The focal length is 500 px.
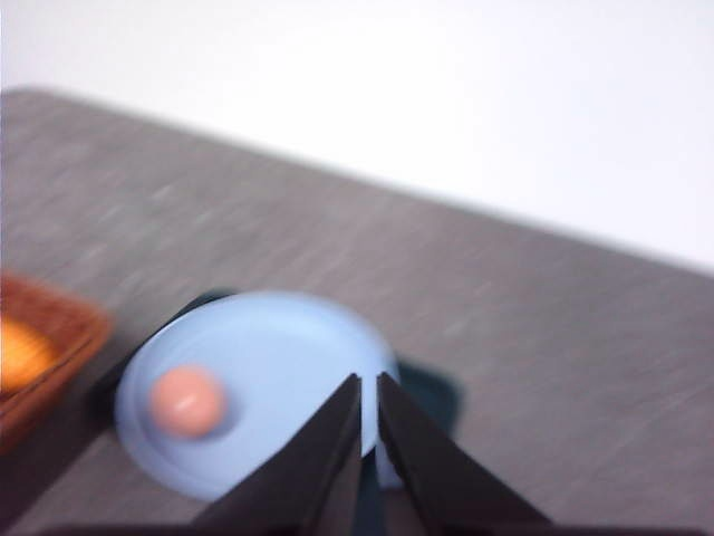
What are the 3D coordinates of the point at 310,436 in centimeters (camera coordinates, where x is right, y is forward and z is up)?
(-1.0, 9.0, -3.0)

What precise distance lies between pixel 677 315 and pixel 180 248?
569 mm

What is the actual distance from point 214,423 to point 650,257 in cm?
61.0

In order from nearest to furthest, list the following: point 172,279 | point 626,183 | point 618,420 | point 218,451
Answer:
point 218,451 → point 618,420 → point 172,279 → point 626,183

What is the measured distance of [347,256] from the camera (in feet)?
1.947

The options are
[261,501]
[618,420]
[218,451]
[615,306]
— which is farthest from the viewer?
[615,306]

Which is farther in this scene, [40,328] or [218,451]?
[40,328]

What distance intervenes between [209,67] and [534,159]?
19.91 inches

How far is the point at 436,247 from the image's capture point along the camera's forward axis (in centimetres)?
63.5

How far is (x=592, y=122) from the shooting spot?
64.0 centimetres

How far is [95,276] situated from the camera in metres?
0.502

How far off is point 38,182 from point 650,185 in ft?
2.549

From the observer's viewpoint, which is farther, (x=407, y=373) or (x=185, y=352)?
(x=407, y=373)

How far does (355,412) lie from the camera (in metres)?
0.102

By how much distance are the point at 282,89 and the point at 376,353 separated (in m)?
0.493

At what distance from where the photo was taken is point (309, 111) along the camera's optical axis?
76.0cm

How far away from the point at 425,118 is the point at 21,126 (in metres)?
0.599

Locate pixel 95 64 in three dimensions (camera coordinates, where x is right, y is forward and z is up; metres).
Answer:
(-0.452, 0.844, 0.337)

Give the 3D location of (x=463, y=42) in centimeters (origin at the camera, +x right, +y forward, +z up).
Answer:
(12.3, 64.4, 28.4)

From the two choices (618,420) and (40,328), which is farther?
(618,420)

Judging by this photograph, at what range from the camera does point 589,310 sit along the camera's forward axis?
22.38 inches

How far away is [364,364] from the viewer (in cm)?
42.5

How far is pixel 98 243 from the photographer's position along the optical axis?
21.51 inches
